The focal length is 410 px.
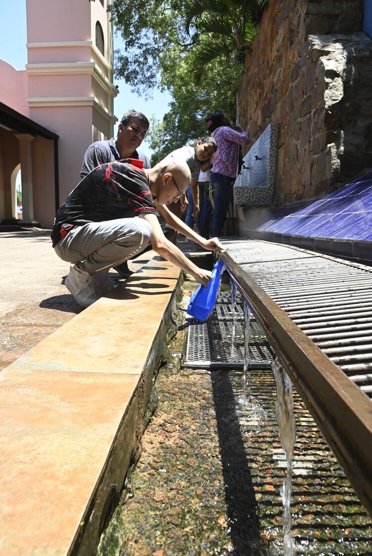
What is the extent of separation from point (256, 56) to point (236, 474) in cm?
729

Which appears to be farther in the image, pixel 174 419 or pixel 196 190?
pixel 196 190

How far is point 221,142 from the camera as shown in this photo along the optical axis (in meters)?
5.05

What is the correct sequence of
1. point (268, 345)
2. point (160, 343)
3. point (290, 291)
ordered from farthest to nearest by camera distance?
point (268, 345)
point (160, 343)
point (290, 291)

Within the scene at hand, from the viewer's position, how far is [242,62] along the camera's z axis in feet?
26.9

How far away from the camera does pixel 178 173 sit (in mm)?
2786

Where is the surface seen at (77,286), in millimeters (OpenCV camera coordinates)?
(-676, 55, 2551)

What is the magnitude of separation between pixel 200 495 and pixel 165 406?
0.49 meters

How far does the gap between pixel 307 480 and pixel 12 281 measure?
9.08 feet

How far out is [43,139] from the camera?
1365 centimetres

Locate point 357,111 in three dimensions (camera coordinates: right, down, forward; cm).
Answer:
(160, -155, 380)

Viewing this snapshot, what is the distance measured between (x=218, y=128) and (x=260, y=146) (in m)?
1.24

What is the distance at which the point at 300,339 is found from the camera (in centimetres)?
79

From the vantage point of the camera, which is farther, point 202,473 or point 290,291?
point 290,291

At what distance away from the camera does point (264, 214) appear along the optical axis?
5.31m

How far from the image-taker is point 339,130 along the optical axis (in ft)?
12.4

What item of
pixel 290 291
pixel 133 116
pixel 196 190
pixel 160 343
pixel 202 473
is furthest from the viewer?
pixel 196 190

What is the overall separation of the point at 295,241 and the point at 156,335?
6.01 ft

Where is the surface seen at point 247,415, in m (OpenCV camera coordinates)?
(0.22, 0.50, 1.48)

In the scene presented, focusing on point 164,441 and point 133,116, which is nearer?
point 164,441

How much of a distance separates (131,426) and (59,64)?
14.5m

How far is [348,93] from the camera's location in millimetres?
3777

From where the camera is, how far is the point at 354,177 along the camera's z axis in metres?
3.78
